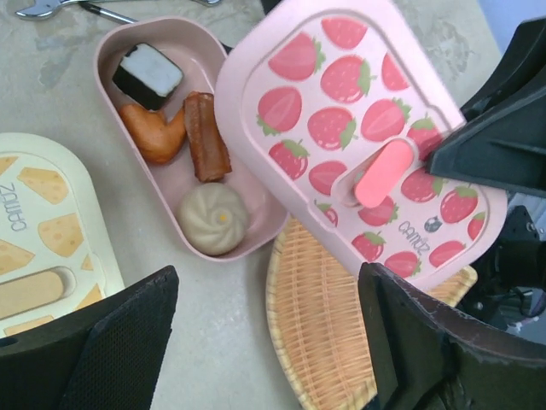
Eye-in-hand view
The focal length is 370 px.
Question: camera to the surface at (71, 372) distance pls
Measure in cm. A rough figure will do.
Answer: 8

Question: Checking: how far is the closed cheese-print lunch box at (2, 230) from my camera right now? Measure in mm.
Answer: 216

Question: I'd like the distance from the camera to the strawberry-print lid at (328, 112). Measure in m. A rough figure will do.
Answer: 0.18

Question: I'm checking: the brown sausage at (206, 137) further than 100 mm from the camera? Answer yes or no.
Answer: Yes.

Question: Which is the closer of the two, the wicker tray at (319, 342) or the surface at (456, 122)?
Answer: surface at (456, 122)

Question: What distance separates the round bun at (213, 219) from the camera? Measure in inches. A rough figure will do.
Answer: 11

